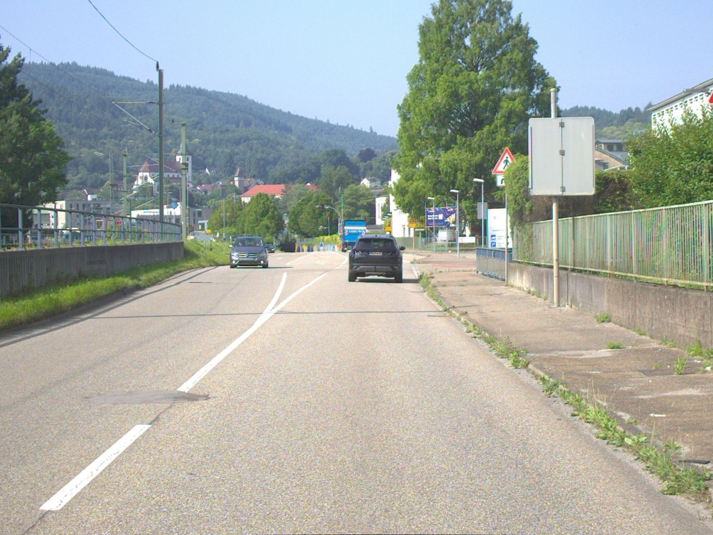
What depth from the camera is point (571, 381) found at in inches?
630

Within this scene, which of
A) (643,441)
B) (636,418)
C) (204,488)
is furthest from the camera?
(636,418)

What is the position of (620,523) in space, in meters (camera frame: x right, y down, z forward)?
(1.46, 1.41, 8.43)

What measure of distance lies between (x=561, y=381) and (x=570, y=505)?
7.08 meters

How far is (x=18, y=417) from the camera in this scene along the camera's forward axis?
43.3ft

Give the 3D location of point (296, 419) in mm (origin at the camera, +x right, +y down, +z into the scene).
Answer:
(-517, 1302, 13145)

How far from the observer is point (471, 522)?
27.7ft

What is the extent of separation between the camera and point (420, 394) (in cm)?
1532

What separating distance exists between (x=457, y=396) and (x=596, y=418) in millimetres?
2519

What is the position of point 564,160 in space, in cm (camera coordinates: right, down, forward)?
(407, -208, 2981)

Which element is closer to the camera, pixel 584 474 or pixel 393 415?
pixel 584 474

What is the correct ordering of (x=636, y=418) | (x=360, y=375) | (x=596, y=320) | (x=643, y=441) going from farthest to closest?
(x=596, y=320)
(x=360, y=375)
(x=636, y=418)
(x=643, y=441)

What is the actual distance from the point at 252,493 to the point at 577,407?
18.2ft

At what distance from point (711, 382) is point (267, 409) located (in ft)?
15.2

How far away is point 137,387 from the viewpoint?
15.9 metres

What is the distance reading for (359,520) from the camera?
8.39m

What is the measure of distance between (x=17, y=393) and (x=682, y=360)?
7.67m

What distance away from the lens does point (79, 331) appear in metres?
25.0

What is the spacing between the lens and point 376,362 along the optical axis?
19182 mm

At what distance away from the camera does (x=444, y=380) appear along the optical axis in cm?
1690

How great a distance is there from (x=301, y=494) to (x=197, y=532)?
1401 millimetres

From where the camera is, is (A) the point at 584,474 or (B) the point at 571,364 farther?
(B) the point at 571,364

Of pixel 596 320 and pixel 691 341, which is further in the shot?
pixel 596 320
